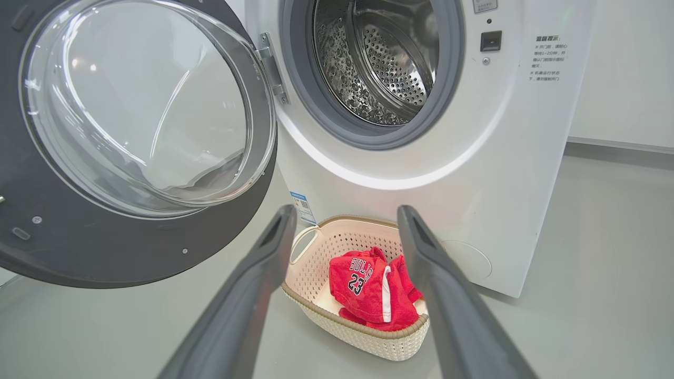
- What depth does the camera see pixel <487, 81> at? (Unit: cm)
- about 29.7 centimetres
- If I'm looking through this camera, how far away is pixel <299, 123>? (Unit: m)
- about 0.550 metres
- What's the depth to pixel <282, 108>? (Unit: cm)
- about 54.1 centimetres
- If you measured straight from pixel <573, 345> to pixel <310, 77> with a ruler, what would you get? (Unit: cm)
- about 62.8 centimetres
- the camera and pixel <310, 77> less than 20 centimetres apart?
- nope
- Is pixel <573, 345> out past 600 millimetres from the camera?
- nope
